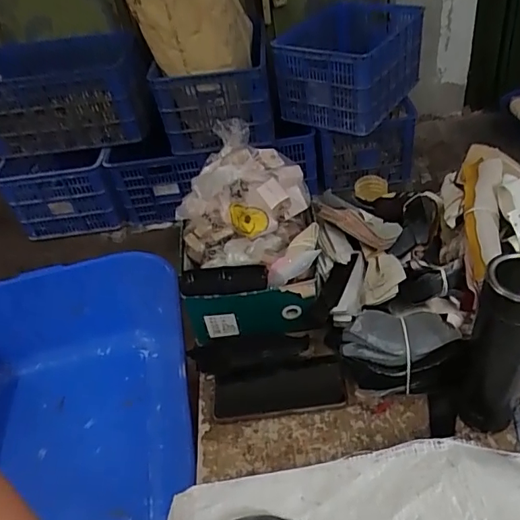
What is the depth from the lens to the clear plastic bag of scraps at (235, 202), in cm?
74.8
